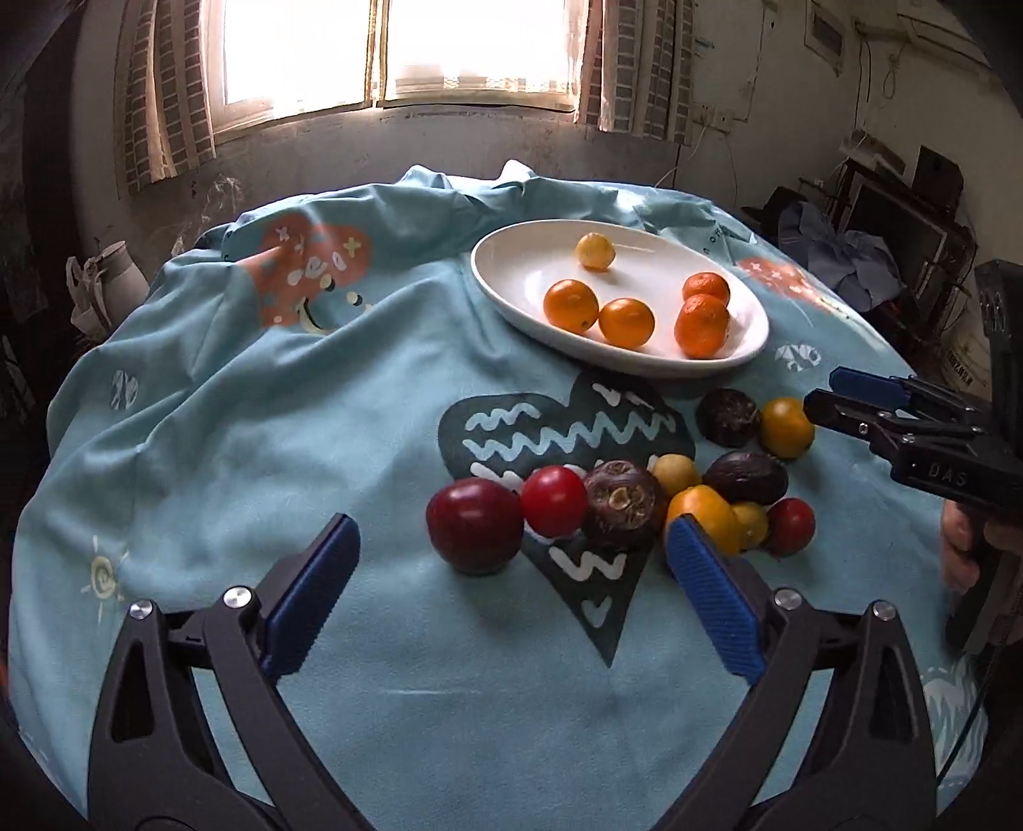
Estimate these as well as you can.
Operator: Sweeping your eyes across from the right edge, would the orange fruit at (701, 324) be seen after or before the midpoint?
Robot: Before.
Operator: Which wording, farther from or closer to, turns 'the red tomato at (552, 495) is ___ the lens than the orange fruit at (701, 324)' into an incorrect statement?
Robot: Farther from.
